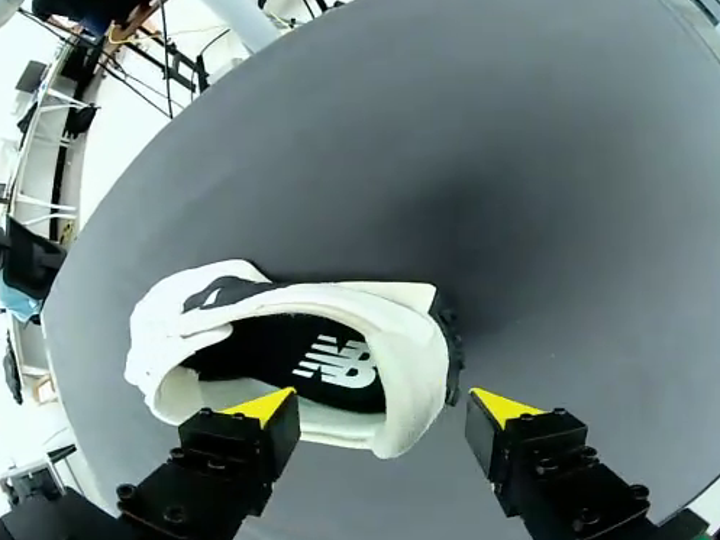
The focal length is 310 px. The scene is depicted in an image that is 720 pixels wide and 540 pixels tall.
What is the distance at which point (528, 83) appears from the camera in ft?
0.61

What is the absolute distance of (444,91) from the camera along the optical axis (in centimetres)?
20.7

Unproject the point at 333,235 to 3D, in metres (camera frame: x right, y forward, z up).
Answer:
(-0.020, 0.228, 0.026)

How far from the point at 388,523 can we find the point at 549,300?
23.7 centimetres

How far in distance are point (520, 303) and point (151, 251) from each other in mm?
373

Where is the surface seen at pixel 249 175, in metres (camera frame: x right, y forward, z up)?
(-0.100, 0.255, 0.085)

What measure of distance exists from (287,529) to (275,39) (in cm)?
53.7

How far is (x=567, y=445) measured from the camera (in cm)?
5.7

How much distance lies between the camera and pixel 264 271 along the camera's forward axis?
0.25 metres

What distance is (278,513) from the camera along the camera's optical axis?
240 mm

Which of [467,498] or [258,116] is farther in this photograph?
[258,116]

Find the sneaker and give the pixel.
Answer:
(358,342)

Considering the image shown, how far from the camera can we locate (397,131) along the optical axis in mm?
217

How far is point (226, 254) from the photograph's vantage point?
0.849 feet

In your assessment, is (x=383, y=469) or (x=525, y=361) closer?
(x=525, y=361)

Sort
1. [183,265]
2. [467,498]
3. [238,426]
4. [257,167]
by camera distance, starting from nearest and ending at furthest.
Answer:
[238,426]
[467,498]
[257,167]
[183,265]

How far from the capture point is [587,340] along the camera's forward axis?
17.0 cm

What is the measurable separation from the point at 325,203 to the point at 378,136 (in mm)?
67
